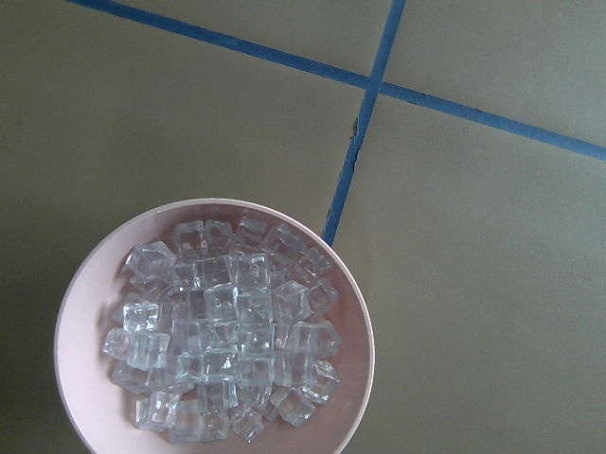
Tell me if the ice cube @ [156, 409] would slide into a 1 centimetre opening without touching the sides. No
